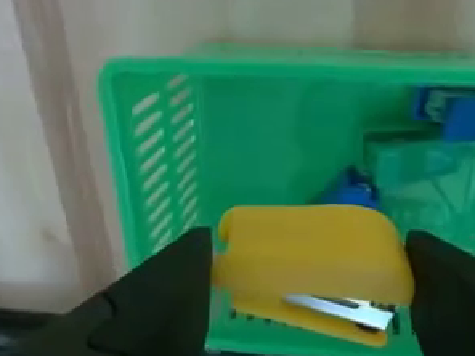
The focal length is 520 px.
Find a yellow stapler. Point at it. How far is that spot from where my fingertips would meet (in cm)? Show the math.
Where the fingertips would meet: pixel (310, 250), depth ≈ 10.9 cm
Yellow stapler: pixel (312, 249), depth ≈ 9.1 cm
Ahead = object depth - fingertip depth = 9.1 - 10.9 = -1.8 cm
Right of the fingertips ≈ -0.1 cm
Down from the fingertips ≈ -0.3 cm
Distance = √(ahead² + right² + down²) = √((-1.8)² + (-0.1)² + (-0.3)²) = 1.8 cm
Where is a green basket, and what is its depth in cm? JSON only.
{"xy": [236, 119], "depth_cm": 20.8}
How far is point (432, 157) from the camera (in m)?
0.192
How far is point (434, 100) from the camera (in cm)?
17.7
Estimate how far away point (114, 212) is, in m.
0.238
